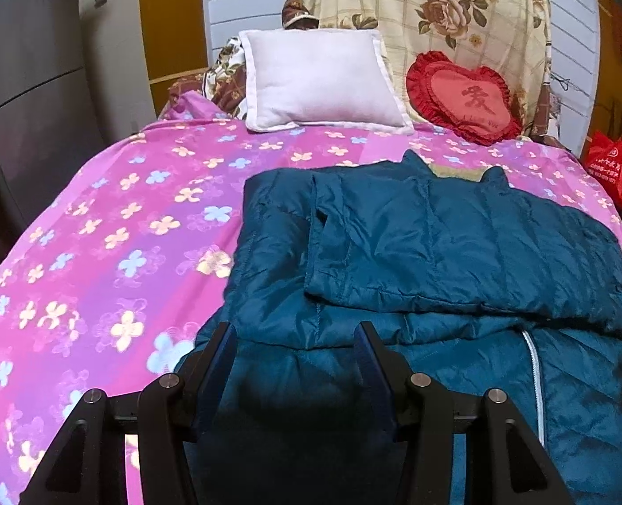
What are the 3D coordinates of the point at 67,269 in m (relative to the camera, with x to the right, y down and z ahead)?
(-0.312, 0.021, 0.246)

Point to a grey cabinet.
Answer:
(29, 92)

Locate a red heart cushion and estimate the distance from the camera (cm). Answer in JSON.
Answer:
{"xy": [464, 101], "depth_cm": 68.2}

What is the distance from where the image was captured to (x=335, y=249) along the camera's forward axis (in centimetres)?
19.4

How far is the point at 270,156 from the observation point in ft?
1.472

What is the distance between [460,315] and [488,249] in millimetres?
58

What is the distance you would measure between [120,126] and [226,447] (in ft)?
5.402

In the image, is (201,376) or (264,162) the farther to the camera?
(264,162)

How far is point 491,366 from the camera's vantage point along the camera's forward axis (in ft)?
0.506

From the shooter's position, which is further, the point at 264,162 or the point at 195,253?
the point at 264,162

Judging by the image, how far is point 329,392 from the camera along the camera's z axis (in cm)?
15.0

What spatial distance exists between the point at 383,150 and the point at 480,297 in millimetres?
391

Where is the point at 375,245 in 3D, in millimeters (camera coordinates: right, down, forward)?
(48, -5, 199)

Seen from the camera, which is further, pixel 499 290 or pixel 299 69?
pixel 299 69

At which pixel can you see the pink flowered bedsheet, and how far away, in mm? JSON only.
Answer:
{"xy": [118, 235], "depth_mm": 293}

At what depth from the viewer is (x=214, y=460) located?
112 mm

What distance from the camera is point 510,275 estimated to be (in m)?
0.166

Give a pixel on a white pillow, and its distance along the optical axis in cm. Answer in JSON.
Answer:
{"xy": [323, 85], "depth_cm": 55.8}

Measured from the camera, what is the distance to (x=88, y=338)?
0.599ft

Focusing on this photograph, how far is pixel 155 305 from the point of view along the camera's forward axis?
0.218m

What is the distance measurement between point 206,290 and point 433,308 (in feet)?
0.617
